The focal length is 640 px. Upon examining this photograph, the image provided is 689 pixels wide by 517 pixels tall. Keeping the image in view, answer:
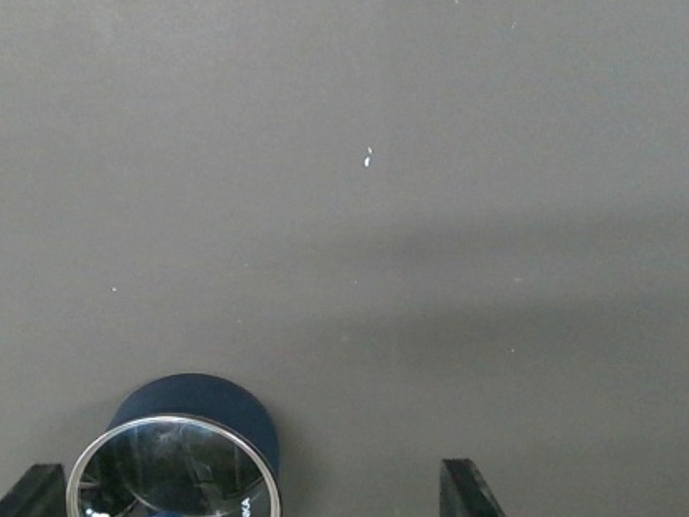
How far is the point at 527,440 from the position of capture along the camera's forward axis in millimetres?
599

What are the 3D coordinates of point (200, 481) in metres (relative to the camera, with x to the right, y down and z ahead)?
(-0.116, 0.179, 0.504)

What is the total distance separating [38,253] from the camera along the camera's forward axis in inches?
20.58

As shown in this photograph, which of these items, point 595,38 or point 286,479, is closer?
point 595,38

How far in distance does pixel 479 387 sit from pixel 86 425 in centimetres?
35.9

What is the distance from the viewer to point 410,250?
1.778 feet

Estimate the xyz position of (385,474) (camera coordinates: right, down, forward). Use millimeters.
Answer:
(38, 202, 601)

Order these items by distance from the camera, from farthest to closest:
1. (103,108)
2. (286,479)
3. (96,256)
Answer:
(286,479) > (96,256) > (103,108)

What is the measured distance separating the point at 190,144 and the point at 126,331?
17.4cm

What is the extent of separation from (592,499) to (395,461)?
192 millimetres

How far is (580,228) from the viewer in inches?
21.48

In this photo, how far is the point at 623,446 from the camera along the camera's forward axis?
1.988ft

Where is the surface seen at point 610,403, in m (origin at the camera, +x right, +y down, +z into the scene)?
(0.238, 0.131, 0.593)

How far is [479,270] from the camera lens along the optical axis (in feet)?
1.805

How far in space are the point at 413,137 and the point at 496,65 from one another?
8.3 centimetres

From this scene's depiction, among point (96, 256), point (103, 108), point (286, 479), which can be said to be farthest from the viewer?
point (286, 479)

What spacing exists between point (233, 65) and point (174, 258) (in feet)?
0.543

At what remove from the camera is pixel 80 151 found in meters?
0.502

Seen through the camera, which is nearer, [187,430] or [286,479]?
[187,430]

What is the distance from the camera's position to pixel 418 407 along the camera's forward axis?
0.583 m

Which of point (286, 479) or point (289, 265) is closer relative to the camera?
point (289, 265)

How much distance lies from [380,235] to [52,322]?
0.295 meters

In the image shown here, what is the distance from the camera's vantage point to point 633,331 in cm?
57.4
